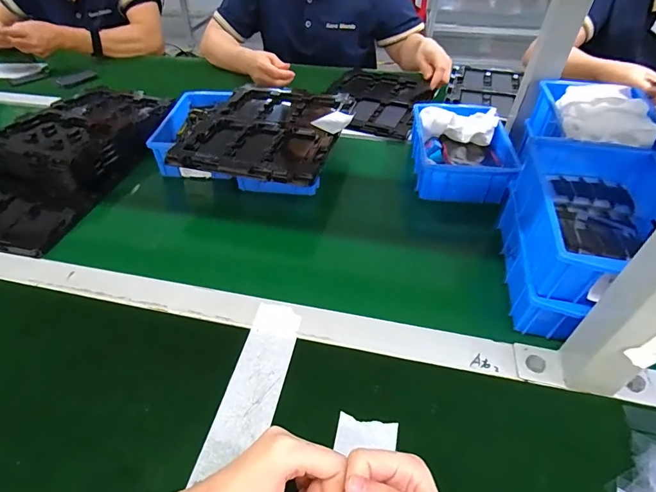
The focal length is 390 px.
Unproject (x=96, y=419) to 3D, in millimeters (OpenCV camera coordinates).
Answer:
(-220, 165, 359)

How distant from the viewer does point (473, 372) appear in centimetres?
39.7

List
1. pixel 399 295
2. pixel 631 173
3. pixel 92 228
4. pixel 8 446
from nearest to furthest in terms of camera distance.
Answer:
pixel 8 446
pixel 631 173
pixel 92 228
pixel 399 295

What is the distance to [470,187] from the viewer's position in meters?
0.58

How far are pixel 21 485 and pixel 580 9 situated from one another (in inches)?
33.15

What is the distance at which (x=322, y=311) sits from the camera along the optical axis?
1.467 ft

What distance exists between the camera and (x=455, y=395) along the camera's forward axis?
38.0cm

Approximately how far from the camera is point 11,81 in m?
0.95

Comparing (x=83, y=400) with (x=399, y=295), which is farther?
(x=399, y=295)

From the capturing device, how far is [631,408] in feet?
1.23

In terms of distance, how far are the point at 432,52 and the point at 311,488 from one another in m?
0.85

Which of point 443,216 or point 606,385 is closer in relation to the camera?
point 606,385

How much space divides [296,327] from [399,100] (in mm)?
600

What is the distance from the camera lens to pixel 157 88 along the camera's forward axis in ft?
3.27

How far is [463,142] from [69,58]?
1.03 m

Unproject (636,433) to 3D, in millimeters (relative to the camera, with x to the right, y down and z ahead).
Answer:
(267, 163, 359)

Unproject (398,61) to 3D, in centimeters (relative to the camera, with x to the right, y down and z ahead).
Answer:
(18.7, -49.4, 106.6)

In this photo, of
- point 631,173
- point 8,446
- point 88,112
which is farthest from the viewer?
point 88,112

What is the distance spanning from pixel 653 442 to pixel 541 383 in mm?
90

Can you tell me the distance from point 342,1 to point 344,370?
3.125 feet

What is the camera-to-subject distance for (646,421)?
367 mm

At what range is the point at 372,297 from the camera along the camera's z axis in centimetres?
65.2
